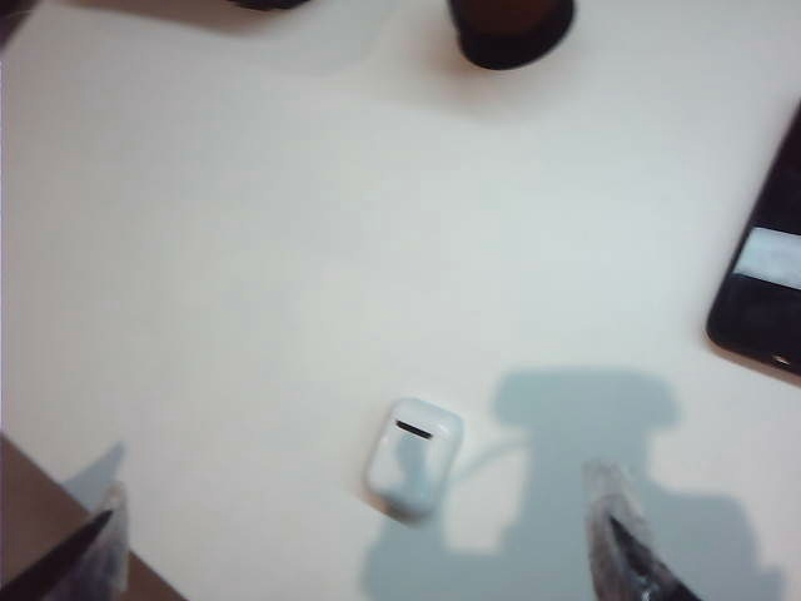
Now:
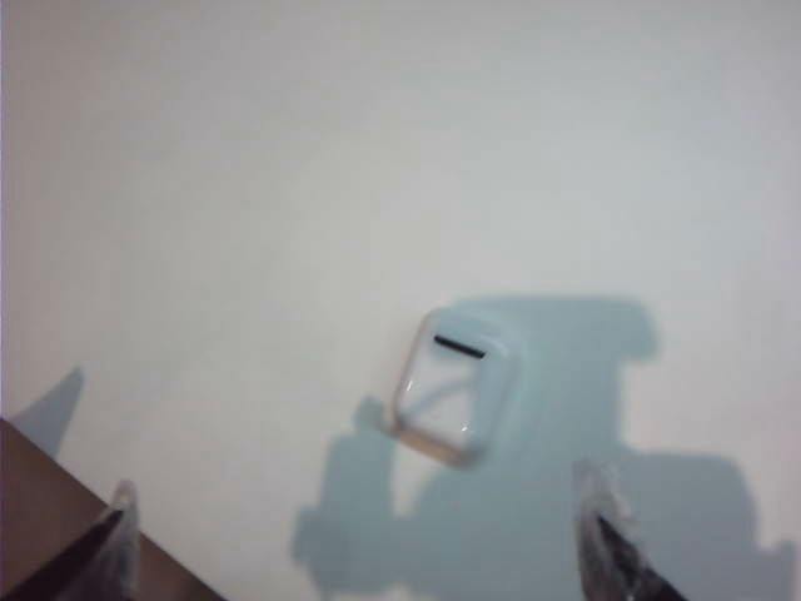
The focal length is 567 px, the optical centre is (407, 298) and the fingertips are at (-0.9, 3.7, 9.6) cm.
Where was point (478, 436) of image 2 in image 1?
[428, 499]
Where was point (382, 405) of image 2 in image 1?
[354, 475]
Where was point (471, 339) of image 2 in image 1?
[422, 424]
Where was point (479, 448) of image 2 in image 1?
[428, 509]
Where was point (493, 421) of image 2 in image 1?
[439, 488]
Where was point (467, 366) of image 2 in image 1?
[419, 444]
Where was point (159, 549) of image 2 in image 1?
[163, 582]
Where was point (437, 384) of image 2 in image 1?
[398, 458]
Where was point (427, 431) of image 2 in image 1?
[389, 495]
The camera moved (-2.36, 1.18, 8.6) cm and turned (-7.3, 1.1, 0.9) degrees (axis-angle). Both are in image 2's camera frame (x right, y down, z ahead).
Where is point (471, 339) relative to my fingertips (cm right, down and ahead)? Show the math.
Same point in image 1: (422, 424)
Lens distortion: small
Corrected for the turn = (422, 424) rotated by (7.3, -1.1, -0.9) degrees = (412, 350)
Disparity in x = 412 - 471 = -59 px
Pixels from centre = 412 - 407 = 5 px
Depth = (focal length * move right - pixels from centre * move ahead) / disparity = (567 * (-2.36) - 5 * 8.6) / (-59) = (-1338.12 - 43) / (-59) = -1381.12 / (-59) = 23.4 cm
Right of the camera = (x - centre x) * depth / focal length = (471 - 407) * 23.4 / 567 = 2.6 cm
Down from the camera = (y - centre y) * depth / focal length = (339 - 298) * 23.4 / 567 = 1.7 cm
From the fingertips = (right, down, depth) - fingertips = (2.6, 1.7, 23.4) - (-0.9, 3.7, 9.6) = (3.5, -2.0, 13.8) cm
Between the fingers? no
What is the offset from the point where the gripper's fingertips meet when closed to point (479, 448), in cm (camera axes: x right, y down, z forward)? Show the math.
Same point in image 1: (428, 509)
Lens distortion: small
Corrected for the turn = (428, 509) rotated by (7.3, -1.1, -0.9) degrees = (419, 430)
Disparity in x = 419 - 479 = -60 px
Pixels from centre = 419 - 407 = 12 px
Depth = (focal length * move right - pixels from centre * move ahead) / disparity = (567 * (-2.36) - 12 * 8.6) / (-60) = (-1338.12 - 103.2) / (-60) = -1441.32 / (-60) = 24.0 cm
Right of the camera = (x - centre x) * depth / focal length = (479 - 407) * 24.0 / 567 = 3.0 cm
Down from the camera = (y - centre y) * depth / focal length = (448 - 298) * 24.0 / 567 = 6.3 cm
From the fingertips = (right, down, depth) - fingertips = (3.0, 6.3, 24.0) - (-0.9, 3.7, 9.6) = (3.9, 2.6, 14.4) cm
Between the fingers? no
